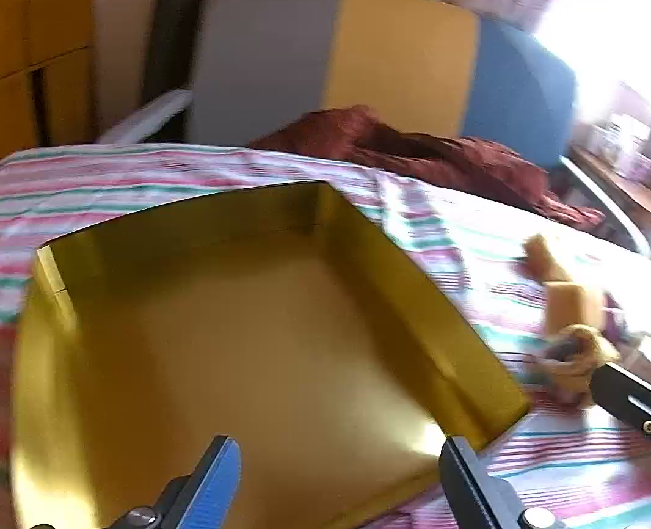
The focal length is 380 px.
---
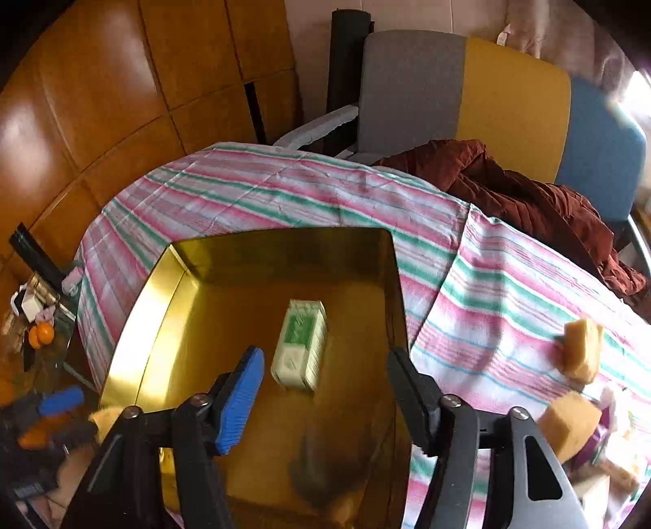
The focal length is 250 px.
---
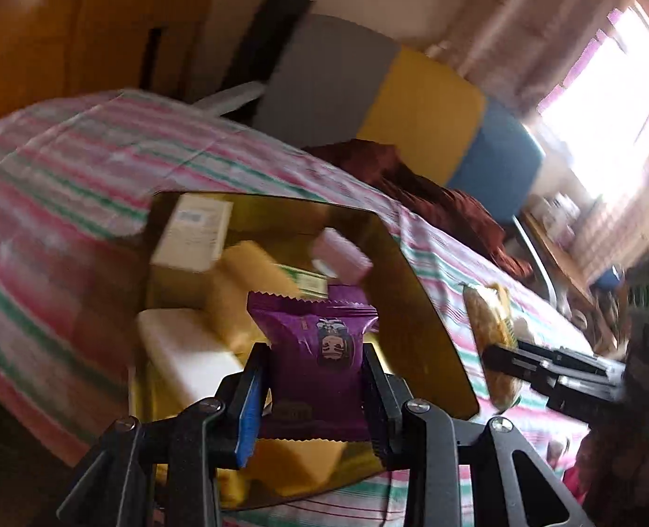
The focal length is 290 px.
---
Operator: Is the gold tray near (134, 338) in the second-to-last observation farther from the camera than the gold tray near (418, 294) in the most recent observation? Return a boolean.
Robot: False
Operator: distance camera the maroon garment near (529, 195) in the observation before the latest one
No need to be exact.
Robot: 34cm
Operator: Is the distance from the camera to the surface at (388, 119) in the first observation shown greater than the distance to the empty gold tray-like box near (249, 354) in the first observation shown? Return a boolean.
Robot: True
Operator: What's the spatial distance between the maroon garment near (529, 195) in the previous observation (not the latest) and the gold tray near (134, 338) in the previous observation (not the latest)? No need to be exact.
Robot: 66cm
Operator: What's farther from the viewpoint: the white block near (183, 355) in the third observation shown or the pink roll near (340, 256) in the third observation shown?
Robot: The pink roll
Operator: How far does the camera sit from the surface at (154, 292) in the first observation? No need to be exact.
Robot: 28cm
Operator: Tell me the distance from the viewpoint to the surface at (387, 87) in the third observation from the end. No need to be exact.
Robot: 93cm
